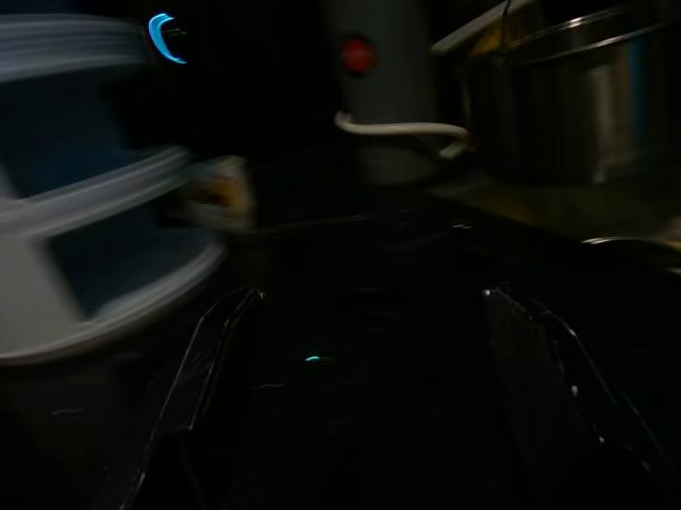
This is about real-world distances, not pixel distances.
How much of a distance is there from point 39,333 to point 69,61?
0.208 m

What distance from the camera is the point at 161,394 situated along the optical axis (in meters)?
0.070

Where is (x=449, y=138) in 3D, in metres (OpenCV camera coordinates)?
(0.126, -0.135, 0.522)

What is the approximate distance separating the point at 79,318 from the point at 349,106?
0.391 meters

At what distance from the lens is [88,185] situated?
32.0cm

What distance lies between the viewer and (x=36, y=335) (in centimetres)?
34.2

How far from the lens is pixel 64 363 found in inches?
13.22

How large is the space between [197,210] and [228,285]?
163 millimetres

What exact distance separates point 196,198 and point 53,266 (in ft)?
0.665

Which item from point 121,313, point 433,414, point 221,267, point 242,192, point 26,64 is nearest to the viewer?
point 433,414

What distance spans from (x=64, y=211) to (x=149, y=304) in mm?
96

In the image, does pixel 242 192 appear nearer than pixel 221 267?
No

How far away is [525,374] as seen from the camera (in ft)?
0.278

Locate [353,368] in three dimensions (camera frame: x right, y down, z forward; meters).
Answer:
(0.005, 0.066, 0.244)

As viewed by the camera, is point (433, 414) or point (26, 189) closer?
point (433, 414)

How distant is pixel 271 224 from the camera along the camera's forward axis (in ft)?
1.661

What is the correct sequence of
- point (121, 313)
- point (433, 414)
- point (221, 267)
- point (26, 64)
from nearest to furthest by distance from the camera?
point (433, 414)
point (26, 64)
point (121, 313)
point (221, 267)

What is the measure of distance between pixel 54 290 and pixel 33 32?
180 millimetres

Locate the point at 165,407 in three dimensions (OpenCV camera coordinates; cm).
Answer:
(-2.8, 2.5, 6.7)

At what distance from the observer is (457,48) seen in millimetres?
516

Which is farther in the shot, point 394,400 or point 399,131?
point 399,131

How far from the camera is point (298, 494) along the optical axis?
17.9cm

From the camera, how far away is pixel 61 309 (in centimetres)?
33.3
